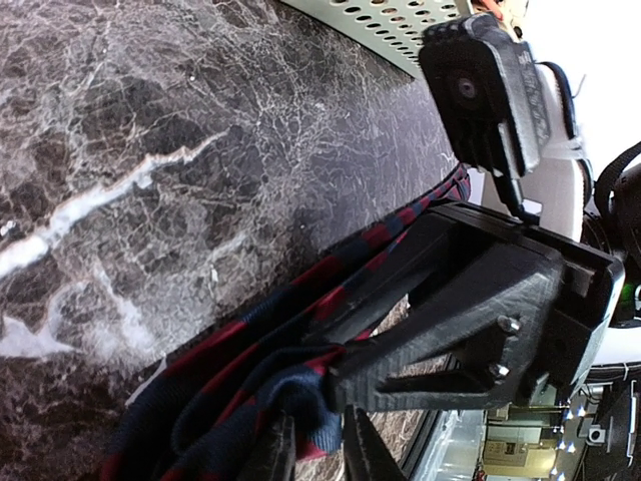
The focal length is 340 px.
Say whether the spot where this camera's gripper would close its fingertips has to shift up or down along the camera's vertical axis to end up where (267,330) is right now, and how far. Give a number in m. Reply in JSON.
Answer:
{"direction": "up", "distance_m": 0.023}

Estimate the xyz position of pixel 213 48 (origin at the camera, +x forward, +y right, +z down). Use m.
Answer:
(0.106, -0.035, -0.069)

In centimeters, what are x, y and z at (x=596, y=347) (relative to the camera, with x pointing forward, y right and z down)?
(9.4, 10.7, 3.9)

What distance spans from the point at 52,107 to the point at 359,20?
0.17m

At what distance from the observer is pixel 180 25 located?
3.66 inches

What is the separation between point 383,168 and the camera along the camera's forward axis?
8.94 inches

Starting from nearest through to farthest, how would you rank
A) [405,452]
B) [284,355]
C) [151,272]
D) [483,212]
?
1. [151,272]
2. [284,355]
3. [483,212]
4. [405,452]

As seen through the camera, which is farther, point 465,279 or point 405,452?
point 405,452

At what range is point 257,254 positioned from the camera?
120 millimetres

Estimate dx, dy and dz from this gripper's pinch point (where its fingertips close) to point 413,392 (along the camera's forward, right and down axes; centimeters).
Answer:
(1.3, 3.2, -0.3)

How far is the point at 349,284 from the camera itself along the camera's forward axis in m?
0.15

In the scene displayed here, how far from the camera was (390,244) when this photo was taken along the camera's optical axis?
204mm

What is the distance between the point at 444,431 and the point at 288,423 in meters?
0.34

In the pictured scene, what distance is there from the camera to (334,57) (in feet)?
0.59

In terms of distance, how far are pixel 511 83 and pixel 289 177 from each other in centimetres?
9.0

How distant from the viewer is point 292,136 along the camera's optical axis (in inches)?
5.60

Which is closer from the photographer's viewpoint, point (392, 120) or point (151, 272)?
point (151, 272)

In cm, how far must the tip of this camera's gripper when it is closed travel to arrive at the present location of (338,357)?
2.2

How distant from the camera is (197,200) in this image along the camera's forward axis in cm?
9.9

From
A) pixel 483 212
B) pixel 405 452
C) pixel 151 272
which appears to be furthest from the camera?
pixel 405 452

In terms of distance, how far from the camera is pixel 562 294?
0.10m

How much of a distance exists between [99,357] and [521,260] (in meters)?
0.12

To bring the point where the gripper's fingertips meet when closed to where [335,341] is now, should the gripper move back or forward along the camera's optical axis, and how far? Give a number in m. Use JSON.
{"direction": "forward", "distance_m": 0.019}

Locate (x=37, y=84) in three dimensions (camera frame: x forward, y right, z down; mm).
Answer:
(57, -65, -37)

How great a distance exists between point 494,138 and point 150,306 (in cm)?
11.1

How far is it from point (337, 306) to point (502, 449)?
406.6 centimetres

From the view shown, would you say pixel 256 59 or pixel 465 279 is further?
pixel 256 59
